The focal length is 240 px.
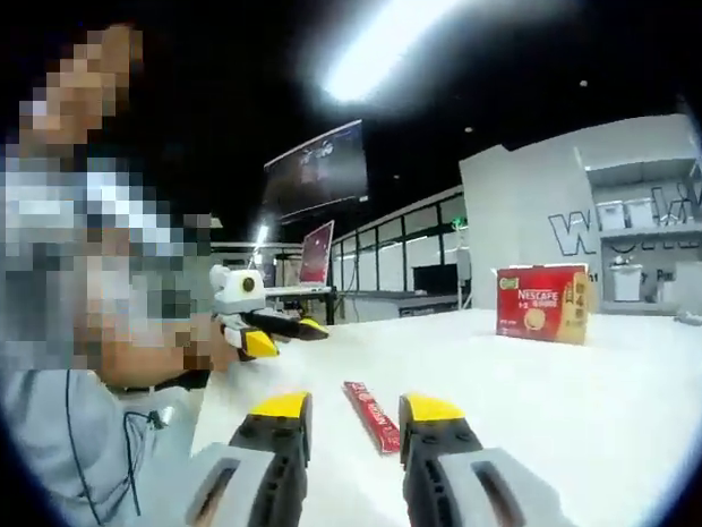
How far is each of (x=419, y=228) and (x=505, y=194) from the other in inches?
91.72

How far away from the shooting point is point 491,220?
2491 mm

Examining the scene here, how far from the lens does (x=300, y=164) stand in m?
0.964

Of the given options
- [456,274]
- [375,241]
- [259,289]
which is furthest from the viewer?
[375,241]

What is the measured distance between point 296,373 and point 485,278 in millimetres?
2799

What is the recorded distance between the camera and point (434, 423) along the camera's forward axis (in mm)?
73

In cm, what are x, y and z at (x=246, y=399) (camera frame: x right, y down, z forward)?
(-13.1, 16.4, 24.0)

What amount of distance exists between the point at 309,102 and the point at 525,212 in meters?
2.663

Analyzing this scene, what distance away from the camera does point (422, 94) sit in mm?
1850

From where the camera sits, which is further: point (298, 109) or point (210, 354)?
point (298, 109)

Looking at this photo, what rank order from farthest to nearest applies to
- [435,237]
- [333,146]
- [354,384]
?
1. [435,237]
2. [333,146]
3. [354,384]

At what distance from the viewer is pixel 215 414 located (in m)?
0.192

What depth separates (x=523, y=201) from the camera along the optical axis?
223.1cm

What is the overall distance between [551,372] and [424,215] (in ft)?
14.841

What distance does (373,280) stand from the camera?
5.807 m

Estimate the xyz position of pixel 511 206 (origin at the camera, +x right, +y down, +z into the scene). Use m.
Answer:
(1.838, -0.696, 2.270)

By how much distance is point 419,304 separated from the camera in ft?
8.086

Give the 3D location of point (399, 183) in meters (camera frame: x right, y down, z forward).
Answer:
(0.801, -1.366, 3.831)

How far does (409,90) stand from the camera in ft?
5.944

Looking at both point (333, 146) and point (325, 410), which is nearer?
point (325, 410)

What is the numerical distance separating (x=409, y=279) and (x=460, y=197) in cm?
196.1

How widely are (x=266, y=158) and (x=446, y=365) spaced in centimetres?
337.5

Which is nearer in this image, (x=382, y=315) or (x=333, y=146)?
(x=333, y=146)
